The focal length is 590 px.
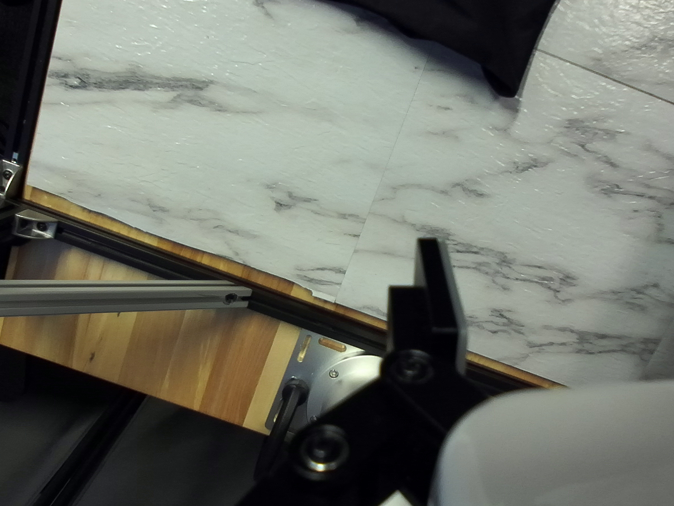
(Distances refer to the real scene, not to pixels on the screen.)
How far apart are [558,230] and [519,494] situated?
1.650 ft

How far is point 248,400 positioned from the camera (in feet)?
2.023

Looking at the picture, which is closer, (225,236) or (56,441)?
(225,236)

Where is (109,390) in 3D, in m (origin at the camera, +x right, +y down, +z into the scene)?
(-0.425, 0.257, 1.121)

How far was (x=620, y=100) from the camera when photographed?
1.626 ft

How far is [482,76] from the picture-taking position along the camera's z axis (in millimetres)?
499

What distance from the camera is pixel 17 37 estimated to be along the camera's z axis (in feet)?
4.569

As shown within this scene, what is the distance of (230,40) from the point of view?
19.93 inches

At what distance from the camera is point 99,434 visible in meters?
1.020

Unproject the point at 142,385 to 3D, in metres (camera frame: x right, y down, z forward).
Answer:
(-0.200, 0.137, 0.618)

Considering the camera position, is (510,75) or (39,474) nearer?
(510,75)

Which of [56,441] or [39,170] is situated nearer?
[39,170]

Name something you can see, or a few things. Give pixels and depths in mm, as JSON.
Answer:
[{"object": "t-shirt", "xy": [467, 0], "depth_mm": 463}]

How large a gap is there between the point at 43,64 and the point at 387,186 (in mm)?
321

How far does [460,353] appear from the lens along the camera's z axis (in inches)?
4.45

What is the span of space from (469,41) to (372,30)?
8.2 centimetres

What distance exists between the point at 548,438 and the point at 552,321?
0.522 metres

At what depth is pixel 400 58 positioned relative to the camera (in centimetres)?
50.0
